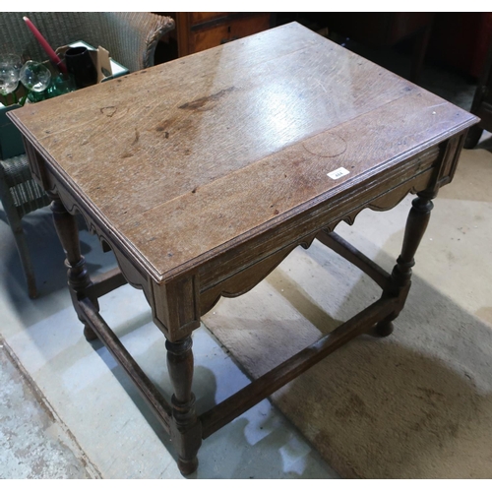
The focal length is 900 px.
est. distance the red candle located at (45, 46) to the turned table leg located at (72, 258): 0.6 m
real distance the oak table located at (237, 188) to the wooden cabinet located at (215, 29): 1.2 m
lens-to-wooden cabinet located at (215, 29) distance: 2.8 m
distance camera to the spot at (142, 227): 1.7 m
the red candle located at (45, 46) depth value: 2.3 m
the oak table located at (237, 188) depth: 1.8 m
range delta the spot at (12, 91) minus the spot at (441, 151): 0.4 m
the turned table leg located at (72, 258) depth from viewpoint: 2.2 m
